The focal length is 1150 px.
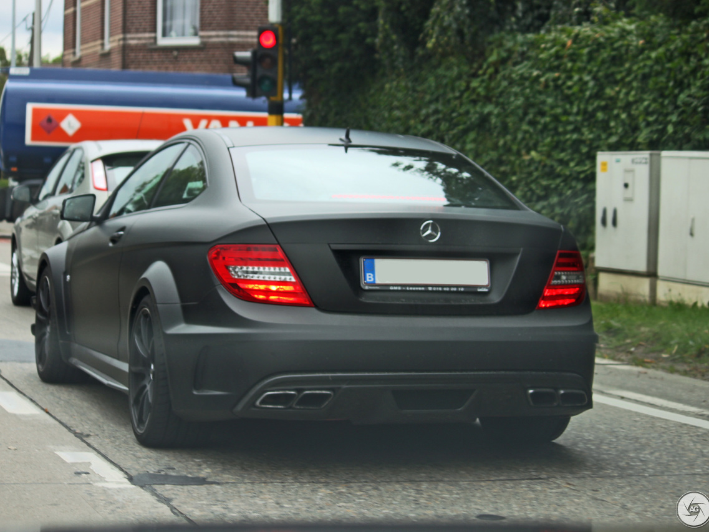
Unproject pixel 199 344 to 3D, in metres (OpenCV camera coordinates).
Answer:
(-0.61, 0.31, 4.55)

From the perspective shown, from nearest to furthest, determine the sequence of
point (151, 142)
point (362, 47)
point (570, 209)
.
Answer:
point (151, 142) → point (570, 209) → point (362, 47)

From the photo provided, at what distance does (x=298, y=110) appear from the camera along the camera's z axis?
23485 millimetres

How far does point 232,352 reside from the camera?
14.6ft

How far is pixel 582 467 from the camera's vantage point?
5.00m

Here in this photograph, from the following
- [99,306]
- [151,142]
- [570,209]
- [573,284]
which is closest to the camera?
[573,284]

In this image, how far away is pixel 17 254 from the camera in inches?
457

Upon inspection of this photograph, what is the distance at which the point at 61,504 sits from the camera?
4.19m

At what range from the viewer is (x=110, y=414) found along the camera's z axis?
19.7 feet

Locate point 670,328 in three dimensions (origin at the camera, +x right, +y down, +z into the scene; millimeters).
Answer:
(2422, 483, 8751)

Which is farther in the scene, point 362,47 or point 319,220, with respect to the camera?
point 362,47

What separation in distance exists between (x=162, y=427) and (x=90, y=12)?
119 ft

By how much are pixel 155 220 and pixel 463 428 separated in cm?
187

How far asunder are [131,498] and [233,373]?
0.60 meters

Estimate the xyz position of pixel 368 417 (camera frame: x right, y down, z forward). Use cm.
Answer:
(5, 60, 452)

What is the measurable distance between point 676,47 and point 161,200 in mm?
7179

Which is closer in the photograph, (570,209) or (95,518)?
(95,518)

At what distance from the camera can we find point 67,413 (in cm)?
601

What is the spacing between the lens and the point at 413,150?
564 cm

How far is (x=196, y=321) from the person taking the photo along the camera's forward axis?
181 inches

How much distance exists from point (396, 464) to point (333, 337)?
82 centimetres

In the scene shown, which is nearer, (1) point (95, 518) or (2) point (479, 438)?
(1) point (95, 518)

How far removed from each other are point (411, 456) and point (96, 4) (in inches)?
1409
